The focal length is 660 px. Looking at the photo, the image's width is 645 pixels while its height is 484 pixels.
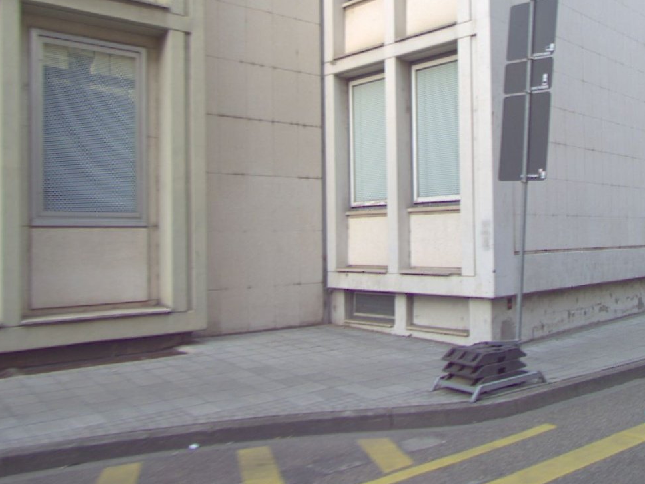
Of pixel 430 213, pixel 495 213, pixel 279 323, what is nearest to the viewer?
pixel 495 213

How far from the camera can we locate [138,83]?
850cm

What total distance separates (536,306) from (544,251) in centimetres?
75

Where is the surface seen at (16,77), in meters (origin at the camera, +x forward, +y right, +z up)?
(7.66, -3.50, 1.82)

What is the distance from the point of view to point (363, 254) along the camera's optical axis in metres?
10.3

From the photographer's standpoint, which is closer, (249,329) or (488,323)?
(488,323)

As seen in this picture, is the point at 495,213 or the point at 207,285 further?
the point at 207,285

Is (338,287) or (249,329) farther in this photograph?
(338,287)

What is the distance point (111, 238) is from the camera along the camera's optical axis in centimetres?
834

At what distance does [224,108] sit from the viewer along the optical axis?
31.1 feet

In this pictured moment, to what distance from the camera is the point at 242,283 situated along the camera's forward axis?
965 centimetres

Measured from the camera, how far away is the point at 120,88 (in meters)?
8.45

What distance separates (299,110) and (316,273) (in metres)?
2.45

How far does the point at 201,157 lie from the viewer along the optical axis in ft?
28.5

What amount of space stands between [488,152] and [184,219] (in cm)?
396

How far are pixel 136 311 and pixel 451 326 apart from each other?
4.09 meters

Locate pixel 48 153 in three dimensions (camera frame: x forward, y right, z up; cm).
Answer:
(795, -324, 101)

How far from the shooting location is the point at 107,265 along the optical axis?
8301 millimetres

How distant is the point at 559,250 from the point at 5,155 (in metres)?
7.16

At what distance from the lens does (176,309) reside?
334 inches

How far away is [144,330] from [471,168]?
455cm

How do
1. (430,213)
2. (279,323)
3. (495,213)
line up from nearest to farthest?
(495,213)
(430,213)
(279,323)

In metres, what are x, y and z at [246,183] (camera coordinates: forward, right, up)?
(9.70, -1.10, 0.83)
